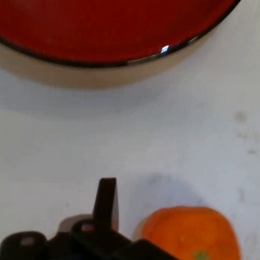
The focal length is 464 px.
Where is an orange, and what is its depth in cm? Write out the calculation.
Pixel: (193, 234)
Opposite edges: (141, 238), (236, 238)
Span in pixels = 236 - 141 = 95 px
Real span ≈ 5.7 cm
Depth = focal length × real span / span in pixels = 464 × 5.7 / 95 = 27.8 cm
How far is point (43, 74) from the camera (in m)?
0.34
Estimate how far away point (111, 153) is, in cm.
32.7
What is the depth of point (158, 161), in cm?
32.7
